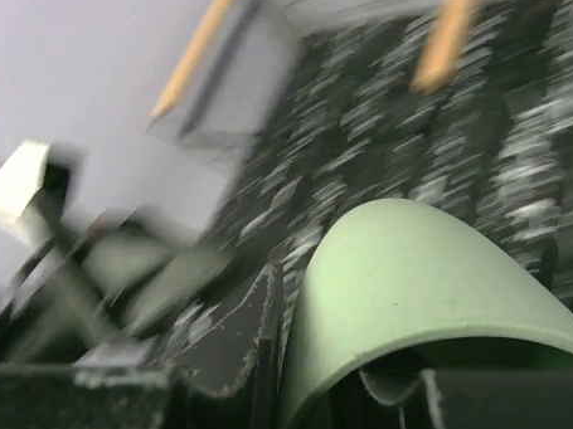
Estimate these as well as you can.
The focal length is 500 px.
The z-distance from the camera to the spot at pixel (x=372, y=335) is 8.2 cm.
The z-distance from the camera to the spot at pixel (x=559, y=252) is 46.0 cm.
The z-distance from the camera to the spot at pixel (x=203, y=0) is 84.3 cm.
The z-distance from the camera to the spot at pixel (x=113, y=159) is 78.2 cm.
The z-distance from the camera to the spot at pixel (x=533, y=245) is 48.0 cm.
The z-distance from the camera to the spot at pixel (x=549, y=133) is 52.4 cm.
The depth of the spot at pixel (x=448, y=248) is 10.9 cm.
